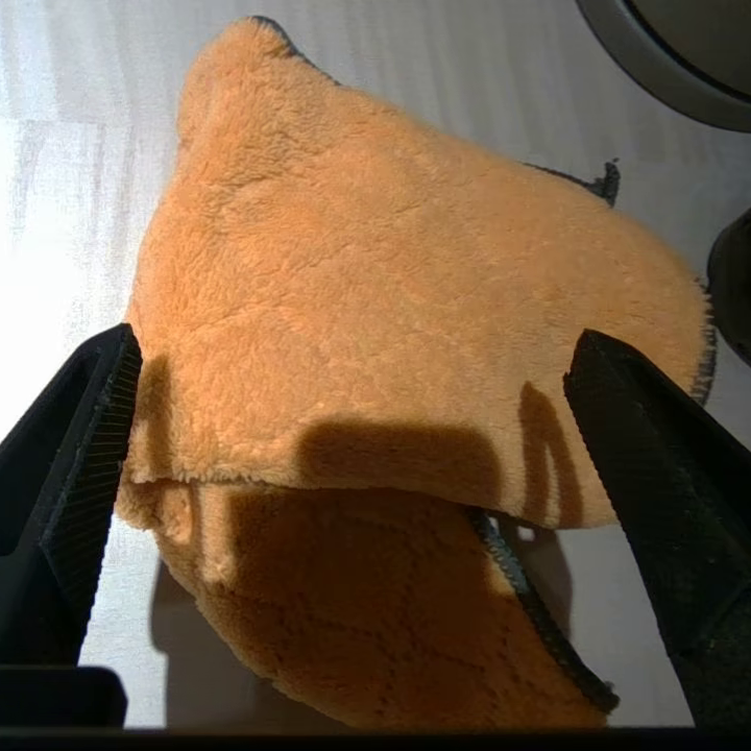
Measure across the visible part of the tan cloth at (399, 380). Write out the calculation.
True size: about 15.1 cm
Edges: (310, 703), (466, 143)
Size in the image = sqrt((466 - 310)^2 + (703 - 143)^2) = 581 px
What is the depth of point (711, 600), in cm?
7.8
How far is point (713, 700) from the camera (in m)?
0.078
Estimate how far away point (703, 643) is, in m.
0.080
